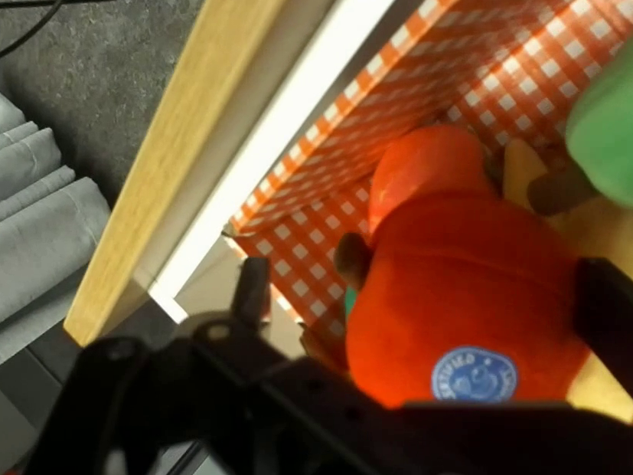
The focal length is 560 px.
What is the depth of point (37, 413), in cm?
242.2
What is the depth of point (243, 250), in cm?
21.6
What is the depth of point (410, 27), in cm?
13.8
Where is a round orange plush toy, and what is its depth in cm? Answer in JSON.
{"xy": [459, 331], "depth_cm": 14.4}
